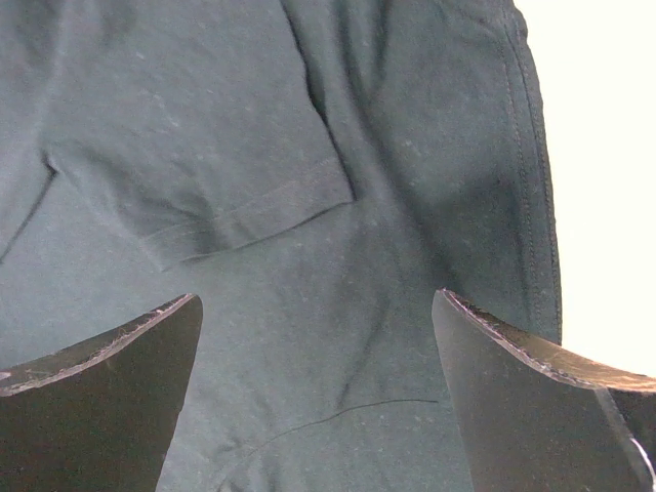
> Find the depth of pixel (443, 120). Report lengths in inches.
roughly 6.8 inches
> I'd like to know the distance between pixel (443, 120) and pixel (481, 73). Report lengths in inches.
roughly 0.9 inches
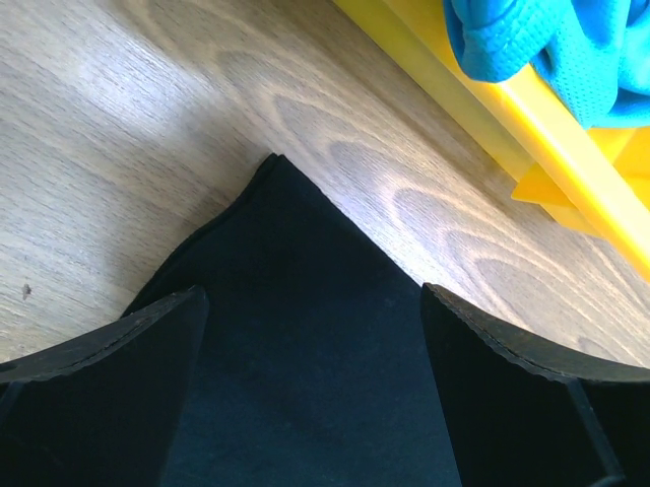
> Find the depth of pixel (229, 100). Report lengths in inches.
roughly 5.5 inches
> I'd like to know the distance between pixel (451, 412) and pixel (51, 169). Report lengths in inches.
roughly 5.9 inches
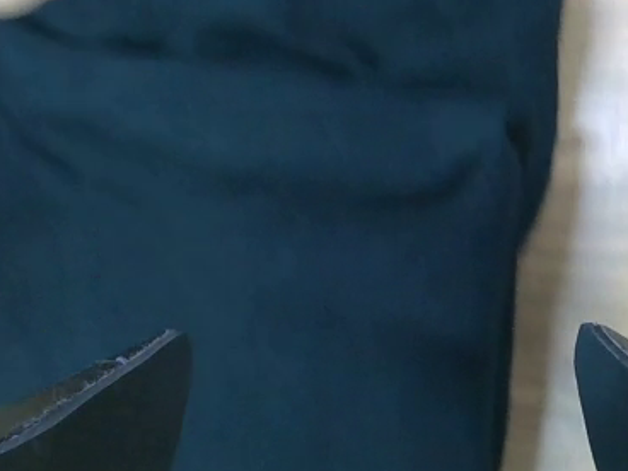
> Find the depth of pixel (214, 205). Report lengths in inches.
roughly 10.6 inches
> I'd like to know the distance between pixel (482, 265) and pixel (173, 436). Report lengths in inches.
roughly 4.5 inches
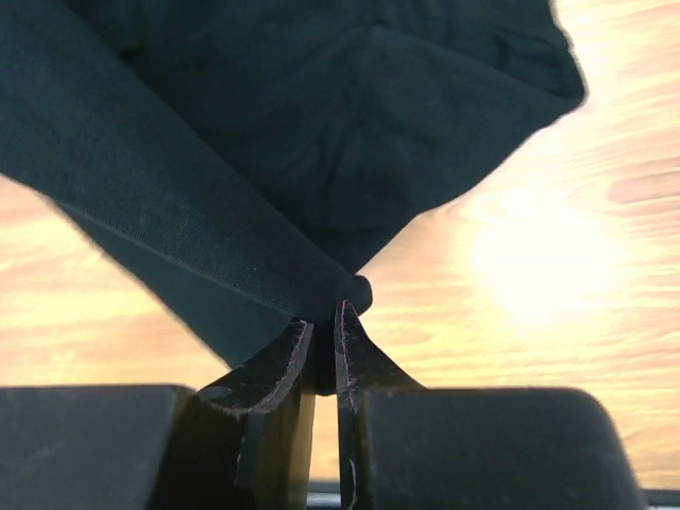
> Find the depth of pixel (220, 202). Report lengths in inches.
roughly 7.0 inches
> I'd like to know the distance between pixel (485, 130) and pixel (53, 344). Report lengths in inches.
roughly 13.6 inches
